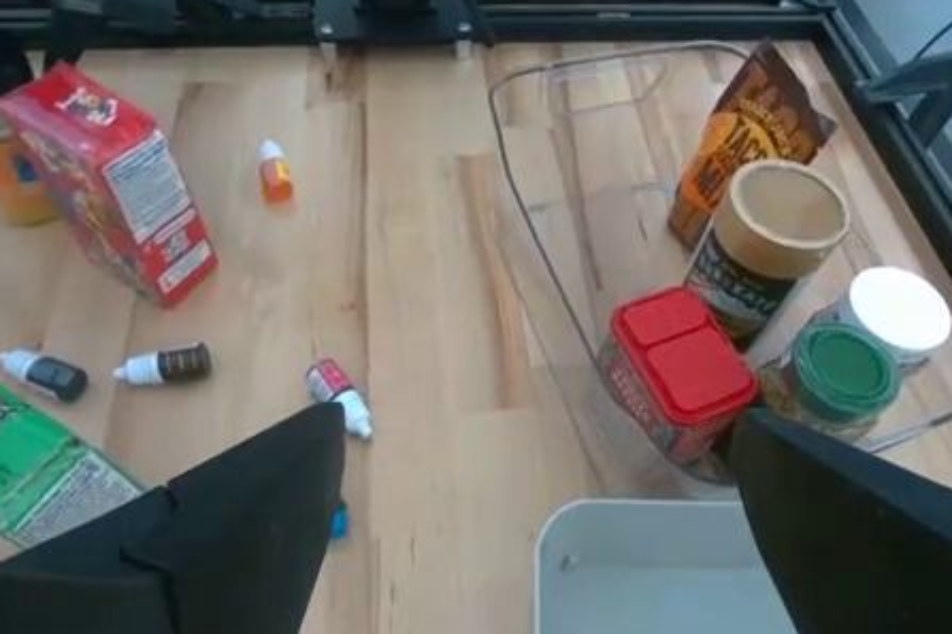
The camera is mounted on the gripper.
Operator: Shift the hand to face the orange packet at (x=750, y=128): how much over and up or down? Round it.
Robot: right: 14cm / up: 2cm
Operator: How far forward along the tool axis does the short orange jar at (x=1, y=177) sit relative to the gripper's fingertips? Round it.
Robot: 31cm
Operator: Estimate the distance from the fingertips to the red-lidded box at (x=682, y=362). Round it.
Robot: 22cm
